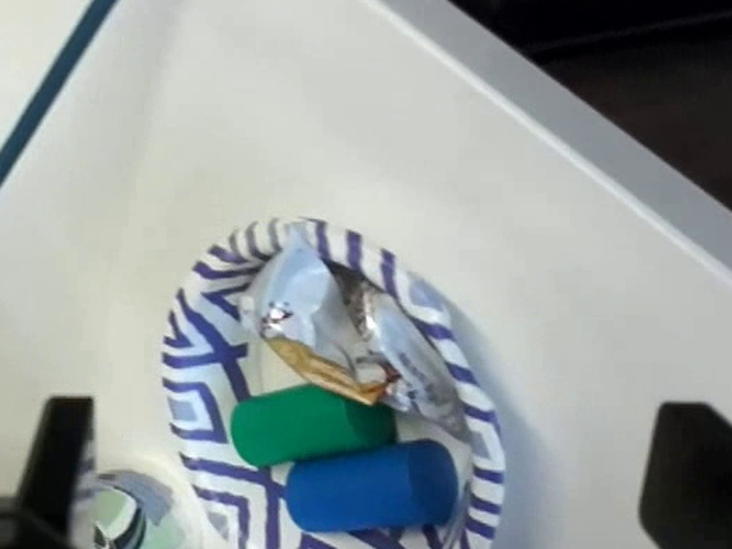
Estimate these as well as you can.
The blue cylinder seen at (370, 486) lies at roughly 37.2 cm from the camera.
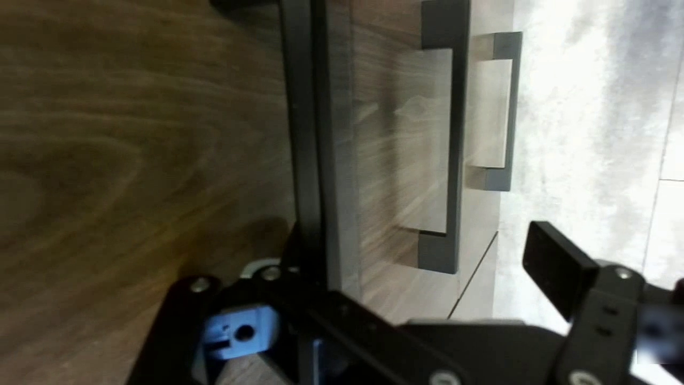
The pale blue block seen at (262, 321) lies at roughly 11.4 cm from the camera.
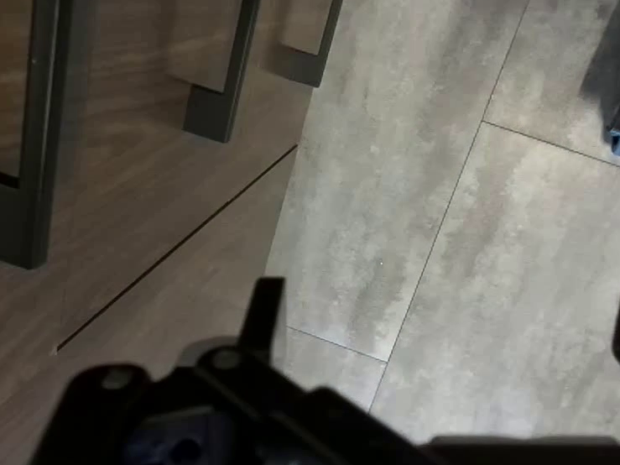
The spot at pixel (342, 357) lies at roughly 115.5 cm from the camera.
